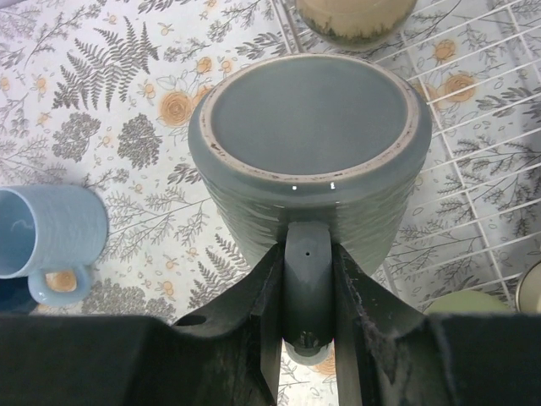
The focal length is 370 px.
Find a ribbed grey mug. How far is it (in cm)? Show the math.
Location: (310, 127)
Edge pixels: (232, 234), (417, 94)
Apparent span = √((417 - 232)² + (234 - 94)²) = 232 px
Physical span ≈ 9.8 cm
Distance from the camera = focal length × physical span / apparent span = 370 × 9.8 / 232 = 15.6 cm
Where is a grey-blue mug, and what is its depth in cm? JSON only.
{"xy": [36, 223], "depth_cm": 34.8}
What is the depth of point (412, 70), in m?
0.354
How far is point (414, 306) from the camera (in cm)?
35.5
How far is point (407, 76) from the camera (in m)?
0.355
